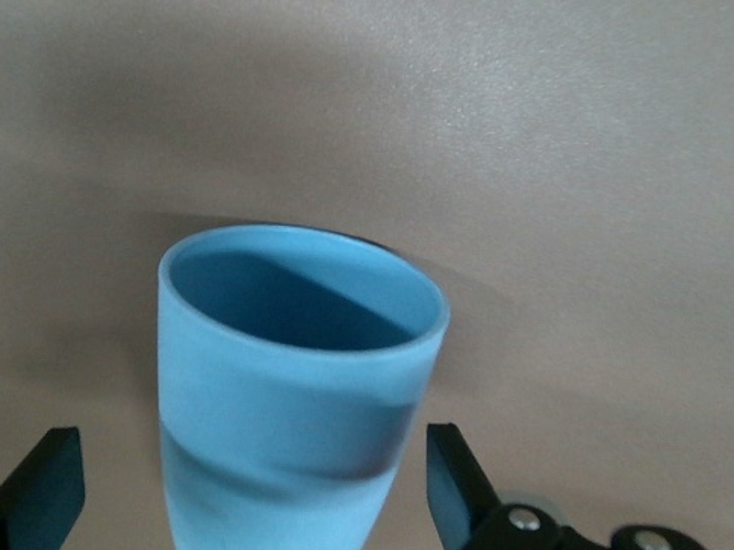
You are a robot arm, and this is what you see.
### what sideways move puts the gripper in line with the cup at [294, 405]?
right 1.1 centimetres

